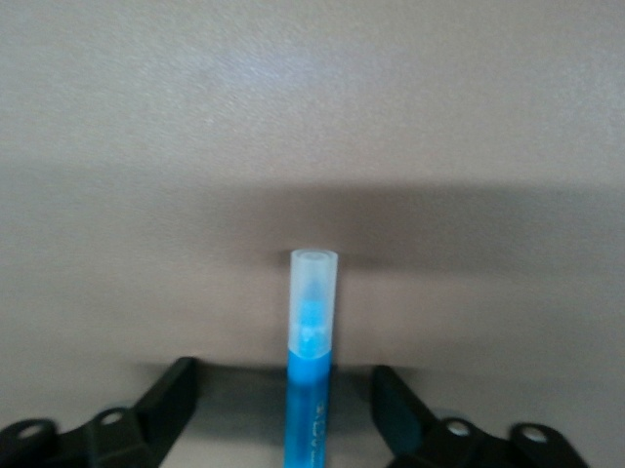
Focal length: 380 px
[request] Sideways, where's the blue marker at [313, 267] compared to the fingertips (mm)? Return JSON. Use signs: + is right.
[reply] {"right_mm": 10}
